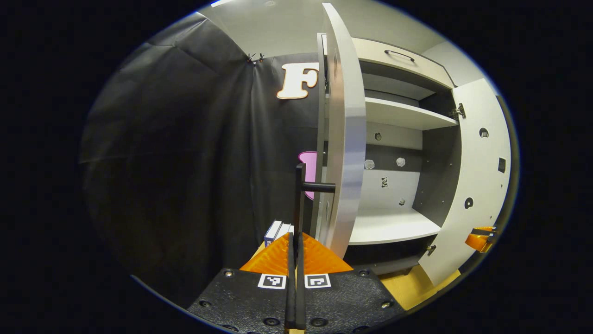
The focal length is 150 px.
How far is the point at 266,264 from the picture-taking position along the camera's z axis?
73mm

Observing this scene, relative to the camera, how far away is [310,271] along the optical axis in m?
0.065

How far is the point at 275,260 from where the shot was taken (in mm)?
77

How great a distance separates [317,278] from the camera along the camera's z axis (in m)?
0.055

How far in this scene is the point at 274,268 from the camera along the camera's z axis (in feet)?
0.224

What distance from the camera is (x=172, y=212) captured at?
1.285 ft

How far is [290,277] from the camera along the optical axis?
5.8cm
